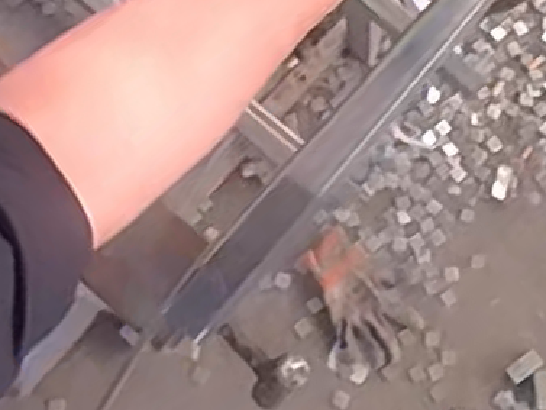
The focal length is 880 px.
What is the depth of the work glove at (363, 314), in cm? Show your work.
Edge pixels: (308, 249), (393, 364)
Real size ≈ 22.5 cm
Size in the image = √((393 − 308)² + (364 − 249)²) = 143 px
Distance from the camera = focal length × real size / size in the image = 880 × 22.5 / 143 = 138.5 cm
